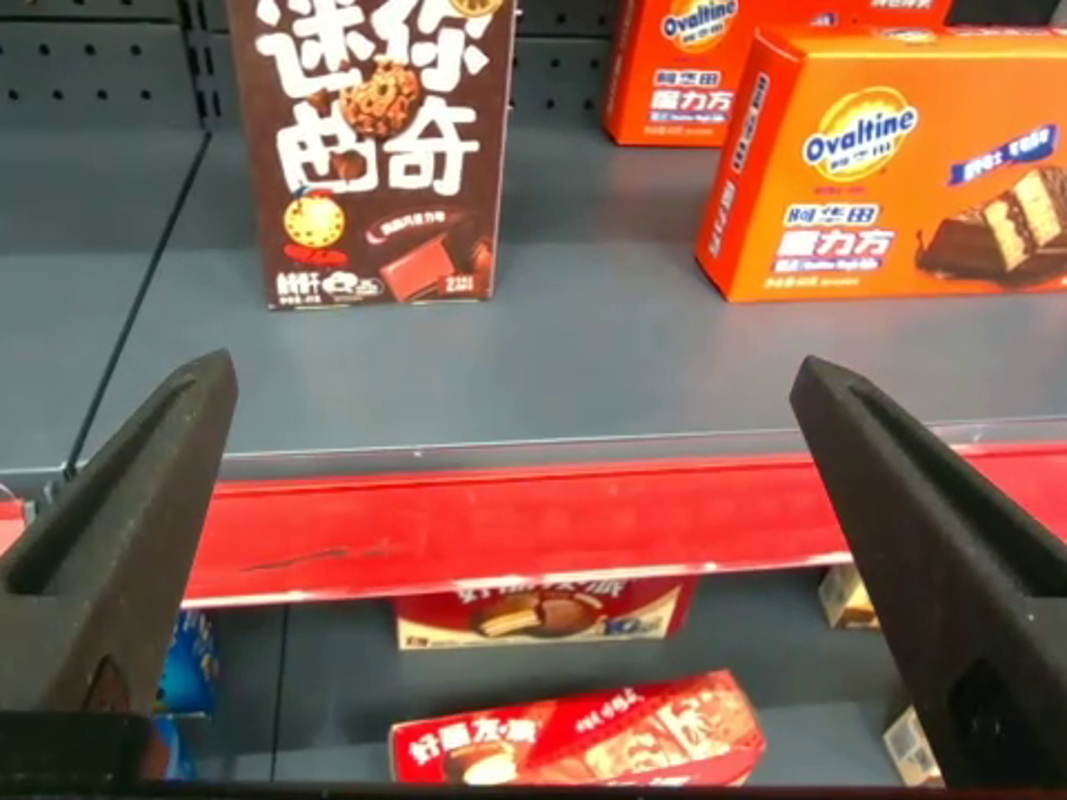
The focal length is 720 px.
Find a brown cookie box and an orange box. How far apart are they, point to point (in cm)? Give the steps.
Brown cookie box: pixel (372, 145), depth ~ 26.9 cm
Orange box: pixel (939, 156), depth ~ 28.2 cm
Difference in the image plane ~ 22.2 cm
Depth difference = 28.2 - 26.9 = 1.3 cm
Total distance = sqrt(difference in the image plane**2 + depth difference**2) = sqrt(22.2**2 + 1.3**2) = 22.2 cm
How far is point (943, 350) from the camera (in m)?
0.292
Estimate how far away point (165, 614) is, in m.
0.094
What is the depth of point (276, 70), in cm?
24.8
